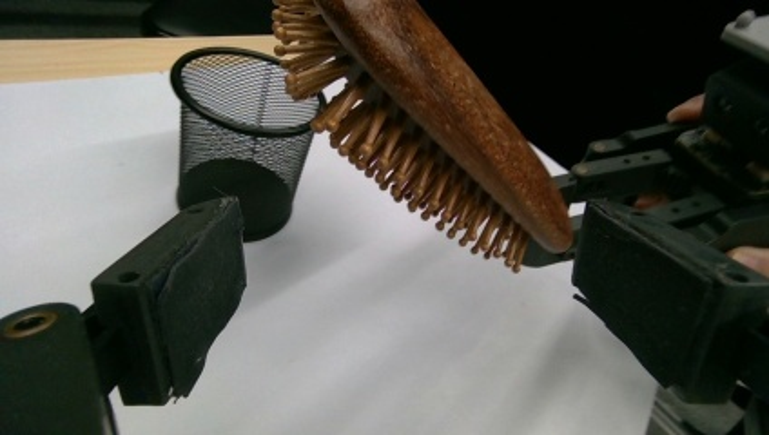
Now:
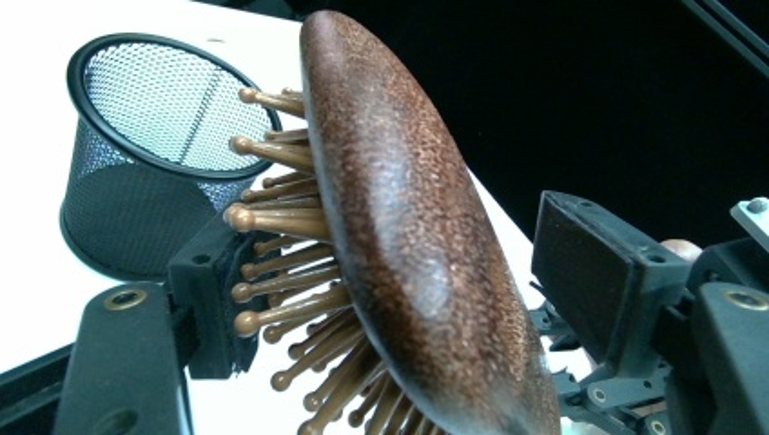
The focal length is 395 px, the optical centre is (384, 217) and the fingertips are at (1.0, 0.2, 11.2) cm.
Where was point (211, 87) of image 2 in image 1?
[267, 77]
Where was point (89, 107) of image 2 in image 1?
[188, 94]
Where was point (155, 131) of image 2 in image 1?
[233, 111]
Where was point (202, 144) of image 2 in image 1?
[269, 117]
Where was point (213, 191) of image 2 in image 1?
[286, 144]
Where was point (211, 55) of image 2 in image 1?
[262, 54]
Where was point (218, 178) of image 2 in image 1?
[287, 133]
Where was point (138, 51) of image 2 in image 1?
[212, 59]
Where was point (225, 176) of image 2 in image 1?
[292, 131]
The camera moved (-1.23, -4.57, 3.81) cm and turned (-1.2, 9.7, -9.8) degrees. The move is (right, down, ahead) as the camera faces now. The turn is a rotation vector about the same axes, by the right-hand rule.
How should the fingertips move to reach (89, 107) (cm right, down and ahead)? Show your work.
Match in image 1: (188, 94)
Lens distortion: small
Without the rotation = (188, 94) rotated by (1.2, -9.7, 9.8) degrees = (123, 30)
Shift in y = 30 - 107 = -77 px
Pixels from centre = 30 - 217 = -187 px
Depth = (focal length × move down - pixels from centre × move ahead) / shift = (395 × (-4.57) - (-187) × 3.81) / (-77) = (-1805.15 - (-712.47)) / (-77) = -1092.68 / (-77) = 14.2 cm
Right of the camera = (x - centre x) × depth / focal length = (89 - 384) × 14.2 / 395 = -10.6 cm
Down from the camera = (y - centre y) × depth / focal length = (107 - 217) × 14.2 / 395 = -4.0 cm
Offset = (right, down, depth) - fingertips = (-10.6, -4.0, 14.2) - (1.0, 0.2, 11.2) = (-11.6, -4.2, 3.0) cm
Is that point where the fingertips would close? no
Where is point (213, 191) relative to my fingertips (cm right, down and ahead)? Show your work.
Match in image 1: (286, 144)
Lens distortion: small
Without the rotation = (286, 144) rotated by (1.2, -9.7, 9.8) degrees = (227, 109)
Shift in y = 109 - 191 = -82 px
Pixels from centre = 109 - 217 = -108 px
Depth = (focal length × move down - pixels from centre × move ahead) / shift = (395 × (-4.57) - (-108) × 3.81) / (-82) = (-1805.15 - (-411.48)) / (-82) = -1393.67 / (-82) = 17.0 cm
Right of the camera = (x - centre x) × depth / focal length = (213 - 384) × 17.0 / 395 = -7.4 cm
Down from the camera = (y - centre y) × depth / focal length = (191 - 217) × 17.0 / 395 = -1.1 cm
Offset = (right, down, depth) - fingertips = (-7.4, -1.1, 17.0) - (1.0, 0.2, 11.2) = (-8.4, -1.3, 5.8) cm
Is that point where the fingertips would close? no
